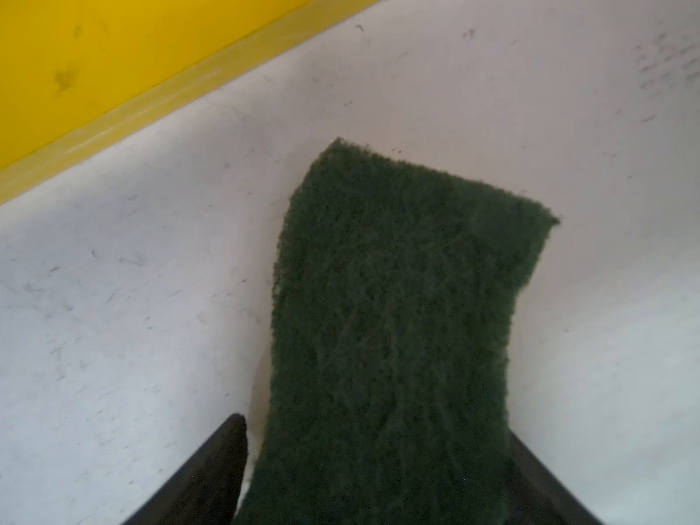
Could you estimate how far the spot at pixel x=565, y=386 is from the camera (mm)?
95

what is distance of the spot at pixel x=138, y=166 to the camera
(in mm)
111

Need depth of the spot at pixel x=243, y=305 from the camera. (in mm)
106

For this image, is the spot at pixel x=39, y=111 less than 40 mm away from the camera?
no

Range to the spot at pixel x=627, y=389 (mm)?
93

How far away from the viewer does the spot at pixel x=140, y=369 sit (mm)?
109

